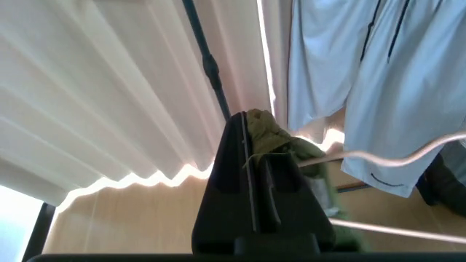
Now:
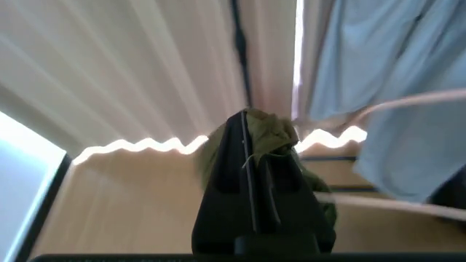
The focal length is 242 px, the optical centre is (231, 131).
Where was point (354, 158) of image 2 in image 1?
[341, 159]
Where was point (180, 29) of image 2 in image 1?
[149, 61]
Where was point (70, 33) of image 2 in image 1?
[36, 81]
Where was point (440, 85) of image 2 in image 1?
[403, 81]
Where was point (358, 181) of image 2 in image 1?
[349, 180]
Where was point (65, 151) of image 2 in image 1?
[43, 202]
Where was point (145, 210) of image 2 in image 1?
[140, 248]
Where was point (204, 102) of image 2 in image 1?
[184, 128]
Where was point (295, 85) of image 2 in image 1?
[271, 99]
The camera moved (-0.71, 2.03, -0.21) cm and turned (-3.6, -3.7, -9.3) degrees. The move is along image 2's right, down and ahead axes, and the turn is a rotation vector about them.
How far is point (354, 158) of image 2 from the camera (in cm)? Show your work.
In image 1: (341, 159)
Lens distortion: small
With the camera's turn undone = (341, 159) rotated by (3.6, 3.7, 9.3) degrees = (354, 163)
Shift in y = 163 − 158 = 5 px, too small to triangulate
Estimated depth ≈ 118.9 cm
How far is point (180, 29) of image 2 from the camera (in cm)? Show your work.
In image 1: (149, 61)
Lens distortion: small
With the camera's turn undone = (149, 61) rotated by (3.6, 3.7, 9.3) degrees = (178, 34)
Shift in y = 34 − 29 = 5 px, too small to triangulate
Estimated depth ≈ 77.2 cm
